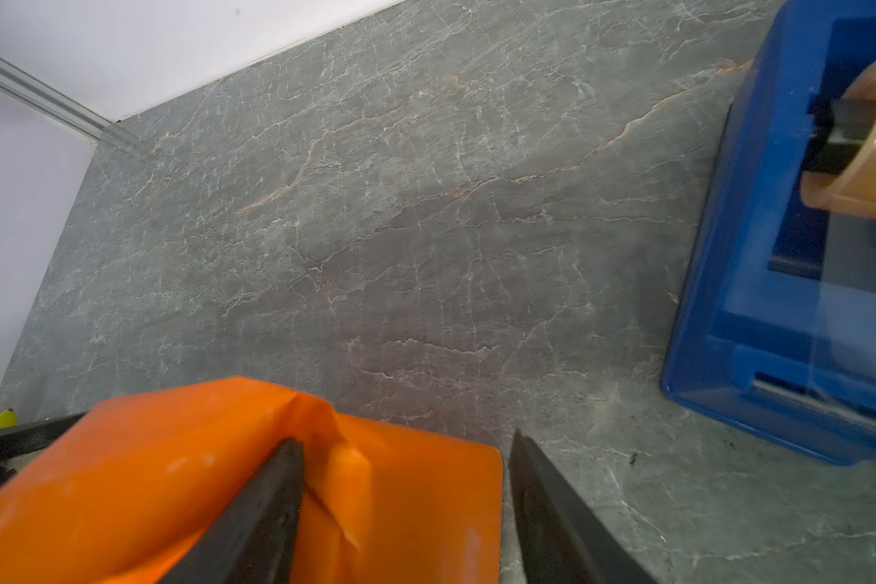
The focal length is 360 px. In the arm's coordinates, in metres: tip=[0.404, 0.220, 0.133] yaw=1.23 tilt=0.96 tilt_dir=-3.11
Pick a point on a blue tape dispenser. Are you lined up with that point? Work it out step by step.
Blue tape dispenser: at (783, 277)
Where the gripper would land if it went straight down: (505, 434)
Error right in the picture ≈ 0.112 m
Error up in the picture ≈ 0.048 m
Picture right, in the arm's axes = (cos(yaw), sin(yaw)) = (cos(1.23), sin(1.23)) = (0.334, 0.942)
Picture up, in the arm's axes = (-sin(yaw), cos(yaw)) = (-0.942, 0.334)
Move = error right × picture right + error up × picture up = 0.112 × (0.334, 0.942) + 0.048 × (-0.942, 0.334) = (-0.008, 0.122) m
New position = tip + move = (0.404, 0.220) + (-0.008, 0.122) = (0.396, 0.342) m
Length of the move = √((-0.008)² + 0.122²) = 0.122 m
Lined up (within 0.02 m)? 0.122 ≥ 0.02, so no
